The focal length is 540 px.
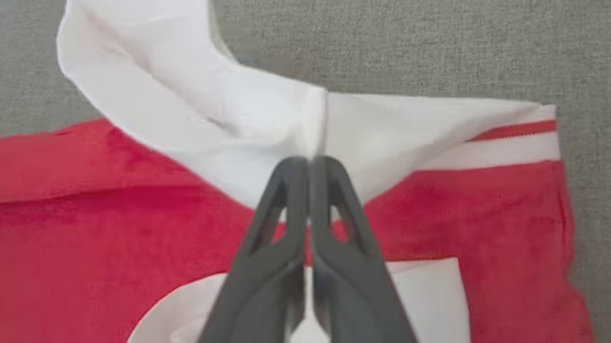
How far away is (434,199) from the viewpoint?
177 millimetres

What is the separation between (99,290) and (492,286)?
0.155 m

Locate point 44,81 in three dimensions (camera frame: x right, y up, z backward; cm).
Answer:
(-13.9, 4.8, -29.3)

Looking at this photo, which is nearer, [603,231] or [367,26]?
[603,231]

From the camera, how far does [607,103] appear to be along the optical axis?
0.170 metres

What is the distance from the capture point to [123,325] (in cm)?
22.1

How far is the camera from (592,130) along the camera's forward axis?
16.9 cm

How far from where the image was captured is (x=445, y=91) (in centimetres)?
19.4

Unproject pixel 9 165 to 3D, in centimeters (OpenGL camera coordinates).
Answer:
(-13.5, 0.3, -25.5)

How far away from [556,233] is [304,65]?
0.116m

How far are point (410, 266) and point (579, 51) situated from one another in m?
0.095

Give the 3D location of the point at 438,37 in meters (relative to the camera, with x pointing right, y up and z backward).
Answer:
(0.052, 0.051, -0.203)

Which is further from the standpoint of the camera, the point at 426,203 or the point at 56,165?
the point at 56,165

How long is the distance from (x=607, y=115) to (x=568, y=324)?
6.7cm

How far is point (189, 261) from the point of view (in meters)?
0.216

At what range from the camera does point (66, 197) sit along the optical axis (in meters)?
0.251

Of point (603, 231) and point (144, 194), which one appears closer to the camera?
point (603, 231)

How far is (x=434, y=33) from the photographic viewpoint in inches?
8.06

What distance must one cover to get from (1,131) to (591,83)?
283 millimetres

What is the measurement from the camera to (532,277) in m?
0.160

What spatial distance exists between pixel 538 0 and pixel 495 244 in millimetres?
93
